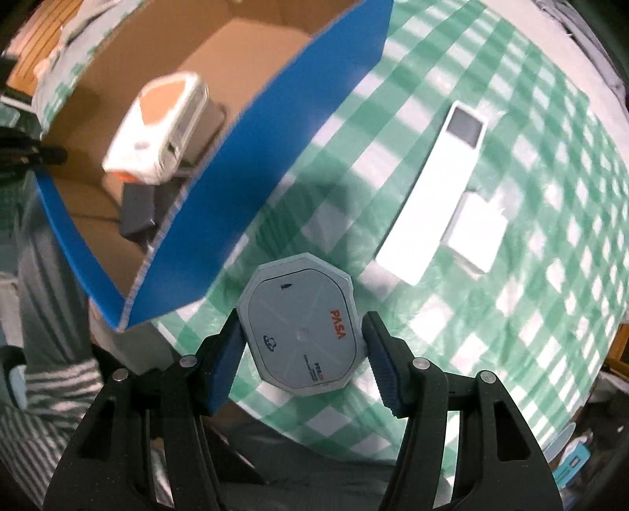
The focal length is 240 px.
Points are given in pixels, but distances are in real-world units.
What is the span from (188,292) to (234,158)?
0.106 m

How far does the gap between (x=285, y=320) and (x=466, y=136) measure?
215 mm

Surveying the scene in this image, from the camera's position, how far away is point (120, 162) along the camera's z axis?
0.122m

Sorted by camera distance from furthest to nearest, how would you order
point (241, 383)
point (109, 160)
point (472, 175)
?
point (241, 383), point (472, 175), point (109, 160)

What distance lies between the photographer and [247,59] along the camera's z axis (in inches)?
7.85

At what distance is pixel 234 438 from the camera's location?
0.312 meters

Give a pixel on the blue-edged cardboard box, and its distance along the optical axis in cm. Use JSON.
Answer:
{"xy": [252, 157], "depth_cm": 13.0}

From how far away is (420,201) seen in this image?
0.175 m

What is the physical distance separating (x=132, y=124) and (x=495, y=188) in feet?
1.000

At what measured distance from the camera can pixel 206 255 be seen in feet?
0.524

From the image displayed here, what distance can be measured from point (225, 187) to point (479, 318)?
22.4 cm

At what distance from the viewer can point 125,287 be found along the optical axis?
13.1 centimetres

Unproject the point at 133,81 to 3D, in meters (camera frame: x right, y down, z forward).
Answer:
(-0.197, -0.200, 0.172)

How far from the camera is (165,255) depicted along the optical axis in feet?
0.362

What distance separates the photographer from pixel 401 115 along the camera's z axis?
18.1 centimetres

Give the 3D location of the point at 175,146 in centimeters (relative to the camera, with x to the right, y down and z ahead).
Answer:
(-8.6, -7.2, 13.4)

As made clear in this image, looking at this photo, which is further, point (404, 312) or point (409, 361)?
point (404, 312)

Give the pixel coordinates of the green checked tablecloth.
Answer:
(531, 244)

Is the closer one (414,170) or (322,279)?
(322,279)
